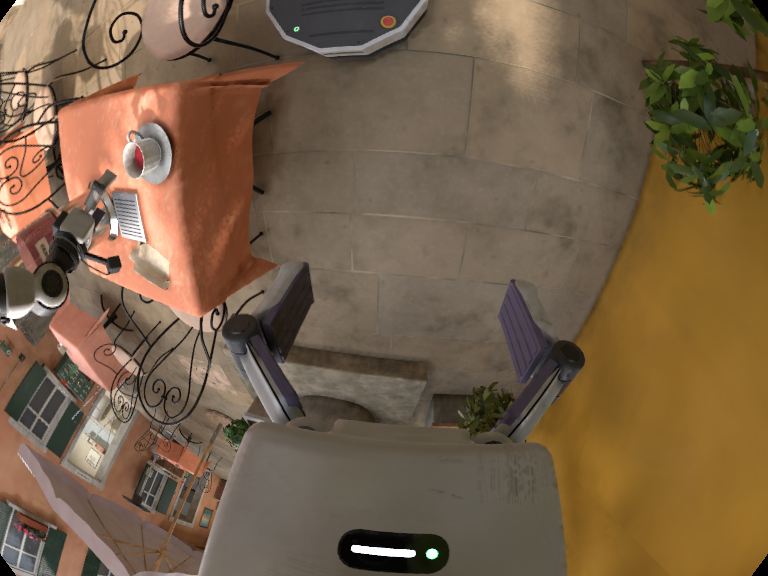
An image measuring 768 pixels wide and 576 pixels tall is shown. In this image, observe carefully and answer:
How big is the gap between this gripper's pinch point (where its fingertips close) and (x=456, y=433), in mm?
85

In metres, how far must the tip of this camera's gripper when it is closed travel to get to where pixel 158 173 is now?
0.672

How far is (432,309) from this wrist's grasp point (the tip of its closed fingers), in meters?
1.489

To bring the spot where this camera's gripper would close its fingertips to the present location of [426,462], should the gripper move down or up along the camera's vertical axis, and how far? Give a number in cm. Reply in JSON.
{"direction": "down", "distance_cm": 3.4}

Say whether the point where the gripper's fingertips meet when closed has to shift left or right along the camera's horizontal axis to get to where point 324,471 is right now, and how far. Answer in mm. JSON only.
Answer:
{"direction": "left", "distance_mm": 23}

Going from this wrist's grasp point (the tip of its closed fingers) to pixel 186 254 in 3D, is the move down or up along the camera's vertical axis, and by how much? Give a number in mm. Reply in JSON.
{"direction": "up", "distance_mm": 89}

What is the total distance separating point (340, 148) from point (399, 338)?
3.833ft

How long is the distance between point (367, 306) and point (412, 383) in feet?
1.990

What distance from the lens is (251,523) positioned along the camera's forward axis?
0.034 m

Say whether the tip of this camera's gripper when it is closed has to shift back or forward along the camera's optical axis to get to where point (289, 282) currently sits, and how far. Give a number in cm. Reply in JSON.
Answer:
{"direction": "back", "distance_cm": 1.9}

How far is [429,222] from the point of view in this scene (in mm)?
1285

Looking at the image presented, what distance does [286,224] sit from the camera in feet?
4.458

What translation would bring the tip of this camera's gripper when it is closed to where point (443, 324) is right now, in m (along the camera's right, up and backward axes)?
(0.346, -0.219, -1.521)

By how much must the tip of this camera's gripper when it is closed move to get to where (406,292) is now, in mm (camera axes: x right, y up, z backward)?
(112, -24, -1406)

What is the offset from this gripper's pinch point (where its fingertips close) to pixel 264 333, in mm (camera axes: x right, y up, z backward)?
(-60, -18, 30)

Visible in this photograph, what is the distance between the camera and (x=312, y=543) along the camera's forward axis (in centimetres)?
3.3

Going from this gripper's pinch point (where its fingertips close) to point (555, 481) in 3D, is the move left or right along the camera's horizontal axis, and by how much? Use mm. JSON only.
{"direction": "right", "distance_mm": 24}

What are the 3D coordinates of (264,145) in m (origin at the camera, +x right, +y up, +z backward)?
(-0.557, 0.664, -1.115)

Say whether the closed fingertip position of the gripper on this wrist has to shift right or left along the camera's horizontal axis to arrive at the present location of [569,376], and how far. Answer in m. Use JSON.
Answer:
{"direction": "right", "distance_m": 0.055}

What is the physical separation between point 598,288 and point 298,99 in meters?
1.909
